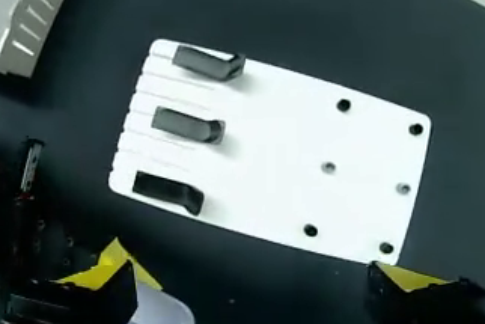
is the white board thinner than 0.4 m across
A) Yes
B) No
A
